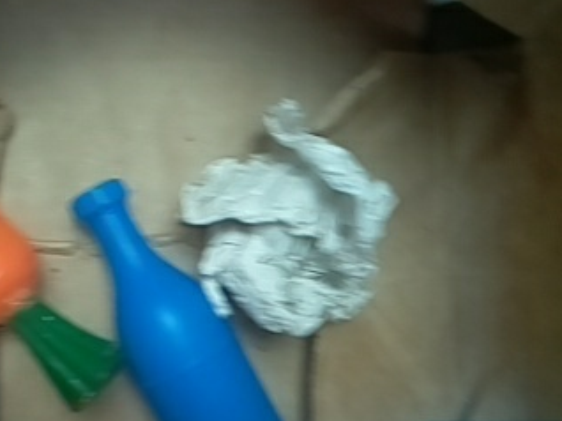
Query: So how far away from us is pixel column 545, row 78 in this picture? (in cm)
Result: It's 16.7 cm away.
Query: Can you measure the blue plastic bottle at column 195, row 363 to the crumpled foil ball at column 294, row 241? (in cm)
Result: I'd say 4.3 cm.
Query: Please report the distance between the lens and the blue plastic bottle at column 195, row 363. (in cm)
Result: Maybe 15.6 cm.
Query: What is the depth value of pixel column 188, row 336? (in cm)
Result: Close to 15.7 cm.
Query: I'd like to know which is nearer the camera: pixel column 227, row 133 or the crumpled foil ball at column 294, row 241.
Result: That's the crumpled foil ball at column 294, row 241.
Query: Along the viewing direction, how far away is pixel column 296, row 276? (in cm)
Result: Estimated at 16.3 cm.
